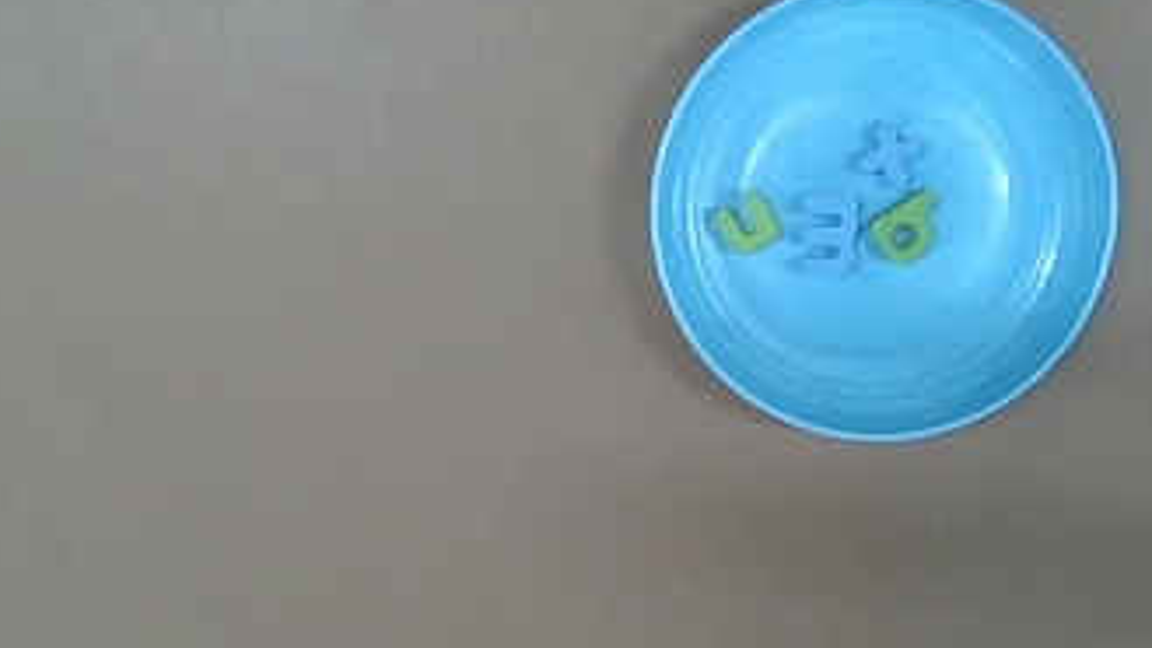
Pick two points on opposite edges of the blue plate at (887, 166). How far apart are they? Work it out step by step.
Real size: about 19.9 cm
Opposite edges: (653, 208), (1118, 208)
Apparent size = 1118 - 653 = 465 px
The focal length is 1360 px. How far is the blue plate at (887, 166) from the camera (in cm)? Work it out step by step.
Depth = focal length * real size / apparent size = 1360 * 19.9 / 465 = 58.2 cm
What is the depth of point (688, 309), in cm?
59.2
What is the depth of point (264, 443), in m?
0.629
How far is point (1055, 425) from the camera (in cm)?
62.0
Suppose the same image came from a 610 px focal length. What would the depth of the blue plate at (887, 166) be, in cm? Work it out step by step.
Depth = focal length * real size / apparent size = 610 * 19.9 / 465 = 26.1 cm
